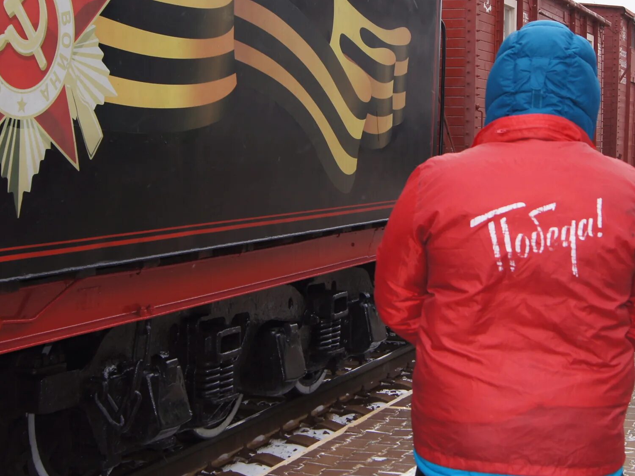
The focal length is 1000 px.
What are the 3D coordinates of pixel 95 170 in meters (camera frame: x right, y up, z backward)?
(-0.82, 0.25, -3.77)

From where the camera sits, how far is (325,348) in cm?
639

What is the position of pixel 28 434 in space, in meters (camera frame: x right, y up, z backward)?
(-1.21, -0.82, -4.35)

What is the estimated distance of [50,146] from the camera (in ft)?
11.7

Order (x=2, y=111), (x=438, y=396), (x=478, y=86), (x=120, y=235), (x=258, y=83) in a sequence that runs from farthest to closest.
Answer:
(x=478, y=86) → (x=258, y=83) → (x=120, y=235) → (x=2, y=111) → (x=438, y=396)

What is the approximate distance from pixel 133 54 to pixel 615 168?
234 cm

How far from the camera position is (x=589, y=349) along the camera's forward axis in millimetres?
2077

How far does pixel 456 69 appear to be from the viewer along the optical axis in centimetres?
831

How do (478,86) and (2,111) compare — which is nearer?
(2,111)

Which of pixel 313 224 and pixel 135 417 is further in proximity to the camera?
pixel 313 224

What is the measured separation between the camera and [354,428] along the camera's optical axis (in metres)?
6.06

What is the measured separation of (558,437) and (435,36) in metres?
5.40

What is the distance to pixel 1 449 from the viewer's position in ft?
14.1

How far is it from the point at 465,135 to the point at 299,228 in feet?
10.9

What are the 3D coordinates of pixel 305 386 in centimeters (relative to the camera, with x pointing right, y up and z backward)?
(-8, -98, -669)

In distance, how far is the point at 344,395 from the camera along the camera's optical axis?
22.7 feet

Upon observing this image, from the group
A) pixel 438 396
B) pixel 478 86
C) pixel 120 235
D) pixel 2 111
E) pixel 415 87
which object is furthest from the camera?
pixel 478 86

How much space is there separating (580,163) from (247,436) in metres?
4.03

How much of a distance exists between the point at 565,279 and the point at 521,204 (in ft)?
0.60

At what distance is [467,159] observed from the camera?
86.0 inches

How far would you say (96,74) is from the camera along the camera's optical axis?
3751 millimetres

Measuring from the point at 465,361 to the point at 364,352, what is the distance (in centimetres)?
481

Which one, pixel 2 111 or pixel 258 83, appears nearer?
pixel 2 111
